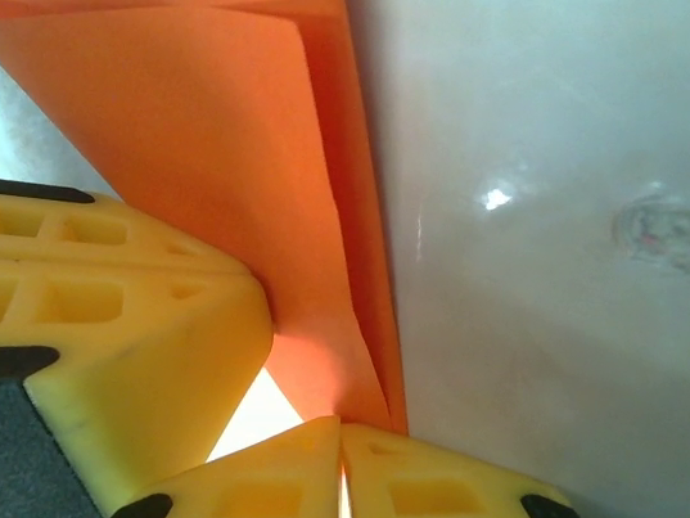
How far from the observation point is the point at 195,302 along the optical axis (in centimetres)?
7.4

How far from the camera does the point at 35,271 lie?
7.1 centimetres

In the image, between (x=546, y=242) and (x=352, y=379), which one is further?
(x=352, y=379)

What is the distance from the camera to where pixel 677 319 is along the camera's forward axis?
0.046 metres

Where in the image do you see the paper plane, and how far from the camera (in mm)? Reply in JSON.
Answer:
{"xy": [194, 127], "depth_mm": 76}

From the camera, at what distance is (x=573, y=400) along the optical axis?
57 mm

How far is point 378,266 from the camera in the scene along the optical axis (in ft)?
0.221

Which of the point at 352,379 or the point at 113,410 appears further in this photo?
the point at 352,379

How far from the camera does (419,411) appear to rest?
0.076 meters

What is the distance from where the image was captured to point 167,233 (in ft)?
0.300

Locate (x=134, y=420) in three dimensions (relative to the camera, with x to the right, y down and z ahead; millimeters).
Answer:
(-27, 20, 64)

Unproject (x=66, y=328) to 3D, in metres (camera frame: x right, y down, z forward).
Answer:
(-0.035, 0.009, 0.063)

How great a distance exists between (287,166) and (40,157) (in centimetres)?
9.7

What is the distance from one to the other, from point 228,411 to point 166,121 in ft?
0.156

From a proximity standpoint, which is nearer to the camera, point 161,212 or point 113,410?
point 113,410

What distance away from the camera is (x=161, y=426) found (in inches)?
2.69

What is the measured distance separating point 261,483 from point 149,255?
0.040m

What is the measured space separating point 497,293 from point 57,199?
8.1cm
